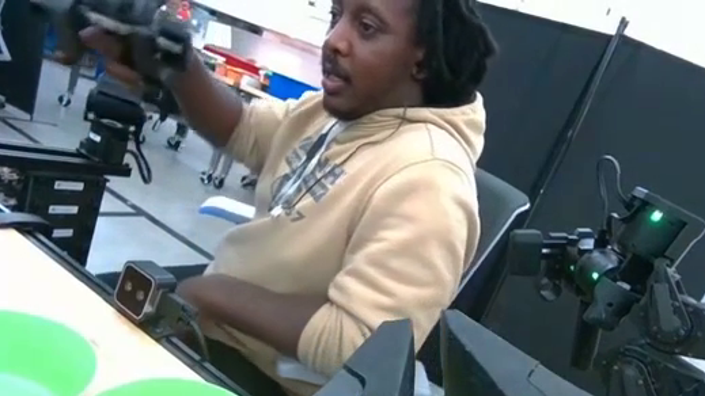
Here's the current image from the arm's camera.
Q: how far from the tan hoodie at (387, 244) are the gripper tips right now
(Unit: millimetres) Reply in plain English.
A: The tan hoodie at (387, 244) is located 357 millimetres from the end effector's fingertips.
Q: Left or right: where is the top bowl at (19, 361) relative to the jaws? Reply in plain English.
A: The lateral correction needed for the top bowl at (19, 361) is to the left.
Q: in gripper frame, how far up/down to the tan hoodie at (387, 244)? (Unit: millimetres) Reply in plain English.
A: For the arm to point straight at the tan hoodie at (387, 244), its up/down shift in the gripper's frame is 100 millimetres down.
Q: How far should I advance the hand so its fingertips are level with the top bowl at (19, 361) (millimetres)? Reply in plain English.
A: Projected onto the approach axis, the distance from the fingertips to the top bowl at (19, 361) comes to 177 millimetres.
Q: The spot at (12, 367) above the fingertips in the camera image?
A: No.
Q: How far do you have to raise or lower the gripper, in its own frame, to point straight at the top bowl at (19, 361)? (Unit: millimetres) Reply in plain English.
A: The TCP, moving up or down in the gripper's frame to center on the top bowl at (19, 361), needs to go 134 millimetres down.
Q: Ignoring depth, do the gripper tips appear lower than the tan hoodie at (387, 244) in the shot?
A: Yes.
